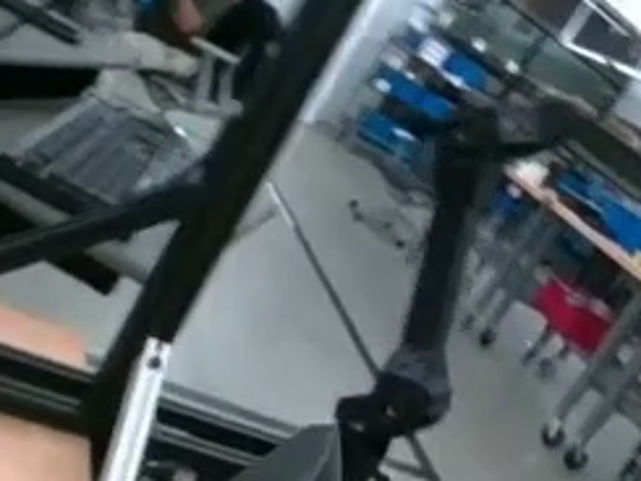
The depth of point (x=391, y=296) is 5.22 m.
The depth of point (x=511, y=458) is 3.87 m.
The depth of point (x=571, y=286) is 5.10 m.
The depth of point (x=134, y=105) is 1.45 m.
The depth of point (x=553, y=356) is 5.44 m.
